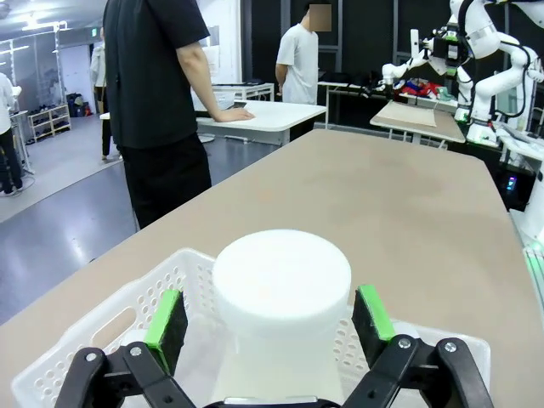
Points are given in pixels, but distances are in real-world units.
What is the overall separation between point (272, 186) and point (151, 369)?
1.741 ft

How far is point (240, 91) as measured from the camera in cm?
381.4

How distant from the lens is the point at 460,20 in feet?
1.68

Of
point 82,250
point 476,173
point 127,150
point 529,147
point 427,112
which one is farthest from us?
point 427,112

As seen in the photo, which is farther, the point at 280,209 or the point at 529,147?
the point at 529,147

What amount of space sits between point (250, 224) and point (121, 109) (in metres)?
0.85

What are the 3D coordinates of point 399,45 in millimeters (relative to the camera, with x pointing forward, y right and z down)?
(3868, 1908, -2451)

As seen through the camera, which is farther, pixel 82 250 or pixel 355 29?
pixel 355 29

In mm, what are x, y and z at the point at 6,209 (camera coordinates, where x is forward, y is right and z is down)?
(2444, -2877, 0)

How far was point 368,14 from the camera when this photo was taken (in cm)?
382.0

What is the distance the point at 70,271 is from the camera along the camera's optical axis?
1.70 metres

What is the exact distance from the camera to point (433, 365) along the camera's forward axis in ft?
0.28

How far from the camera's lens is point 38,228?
85.07 inches

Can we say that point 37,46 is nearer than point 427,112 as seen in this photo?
No

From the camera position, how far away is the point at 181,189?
1218 millimetres

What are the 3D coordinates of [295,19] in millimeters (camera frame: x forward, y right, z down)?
(4696, 424, -3355)

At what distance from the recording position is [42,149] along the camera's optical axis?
4444mm

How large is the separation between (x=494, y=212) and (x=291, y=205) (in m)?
0.41

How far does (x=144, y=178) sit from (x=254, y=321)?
47.22 inches

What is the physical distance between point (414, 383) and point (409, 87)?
168.10 inches

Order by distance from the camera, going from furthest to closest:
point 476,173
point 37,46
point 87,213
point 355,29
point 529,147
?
1. point 37,46
2. point 355,29
3. point 87,213
4. point 529,147
5. point 476,173

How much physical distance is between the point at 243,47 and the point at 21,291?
544.0 cm

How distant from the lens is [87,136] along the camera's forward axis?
16.234 ft
